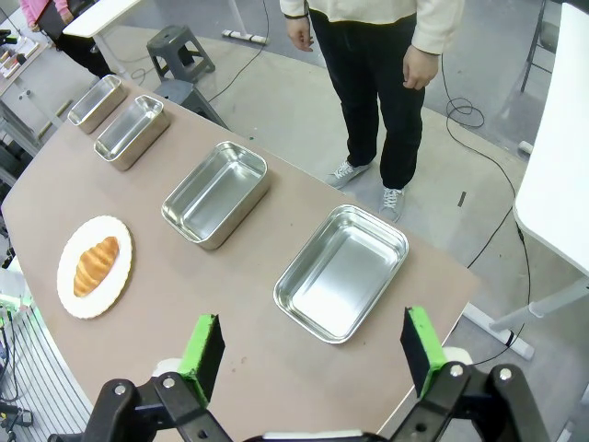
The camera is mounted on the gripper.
What distance separates the surface at (284, 42) from the camera? 2.25 m, roughly.
What depth does the camera see the surface at (464, 164) at? Looks like 1.53 m.
In this picture, how far from the camera is the surface at (301, 152)? The surface at (301, 152) sits about 1.78 m away.
Camera-wise, the surface at (196, 98) or the surface at (145, 64), which is closer? Going with the surface at (196, 98).
